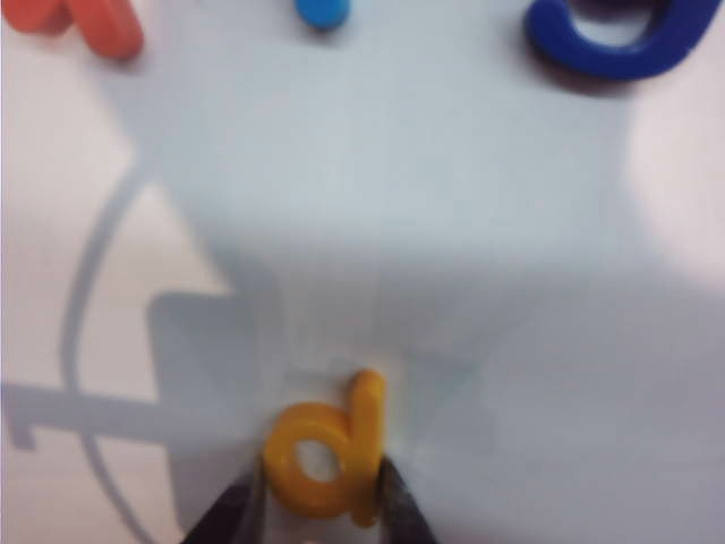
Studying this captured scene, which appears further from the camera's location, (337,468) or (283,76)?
(337,468)

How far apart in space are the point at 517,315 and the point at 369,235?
0.091 feet

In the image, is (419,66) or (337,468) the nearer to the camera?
(419,66)

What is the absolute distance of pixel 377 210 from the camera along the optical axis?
8.2 cm

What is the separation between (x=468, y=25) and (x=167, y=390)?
0.09 metres

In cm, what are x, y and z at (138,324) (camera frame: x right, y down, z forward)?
(-4.4, 1.0, 9.9)

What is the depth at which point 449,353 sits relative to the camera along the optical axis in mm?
89

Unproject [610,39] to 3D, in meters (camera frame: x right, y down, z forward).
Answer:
(0.032, -0.031, 0.069)

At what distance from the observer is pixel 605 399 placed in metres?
0.09

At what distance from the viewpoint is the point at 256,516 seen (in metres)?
0.09

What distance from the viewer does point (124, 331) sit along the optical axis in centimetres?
10.0

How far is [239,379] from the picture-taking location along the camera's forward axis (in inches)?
3.90

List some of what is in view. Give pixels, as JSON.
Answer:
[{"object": "light blue letter", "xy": [323, 13]}]

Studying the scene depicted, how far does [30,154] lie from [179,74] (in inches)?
1.28

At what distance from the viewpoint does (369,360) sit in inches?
3.65

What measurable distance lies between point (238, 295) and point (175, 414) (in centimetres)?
3.2

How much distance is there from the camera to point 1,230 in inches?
3.79
